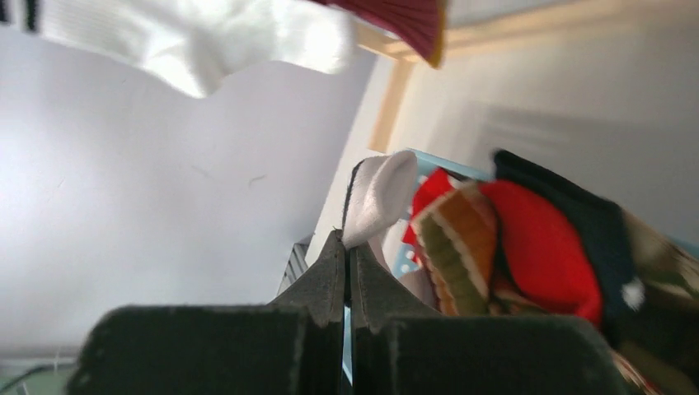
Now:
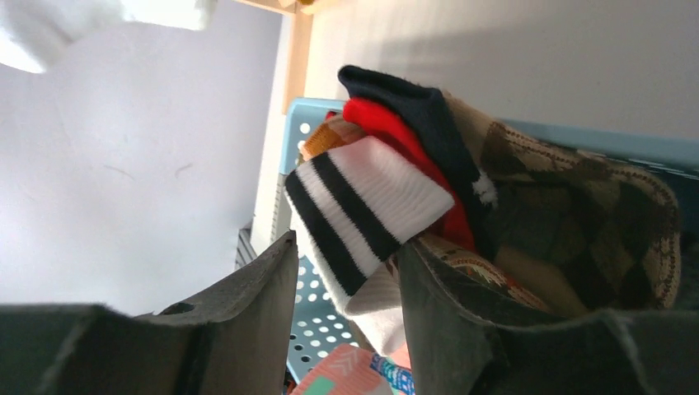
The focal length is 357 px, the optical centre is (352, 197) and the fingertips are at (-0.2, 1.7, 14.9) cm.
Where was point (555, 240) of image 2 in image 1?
[679, 344]
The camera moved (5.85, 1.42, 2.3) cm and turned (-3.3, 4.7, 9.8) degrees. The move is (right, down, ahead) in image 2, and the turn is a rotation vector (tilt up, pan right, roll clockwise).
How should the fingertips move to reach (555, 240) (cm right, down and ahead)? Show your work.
In image 1: (679, 344)
Lens distortion: small
With the camera's turn undone = (679, 344) rotated by (3.3, -4.7, -9.8) degrees = (641, 261)
Disparity in x = 641 − 555 = 86 px
Pixels from centre = 641 − 352 = 289 px
Depth = (focal length × move right − pixels from centre × move ahead) / disparity = (357 × 5.85 − 289 × 2.3) / 86 = (2088.45 − 664.7) / 86 = 1423.75 / 86 = 16.6 cm
Right of the camera = (x − centre x) × depth / focal length = (555 − 352) × 16.6 / 357 = 9.4 cm
Down from the camera = (y − centre y) × depth / focal length = (240 − 197) × 16.6 / 357 = 2.0 cm
From the fingertips = (right, down, depth) − fingertips = (9.4, 2.0, 16.6) − (-0.2, 1.7, 14.9) = (9.6, 0.3, 1.7) cm
Would closing now pinch that exact spot? no
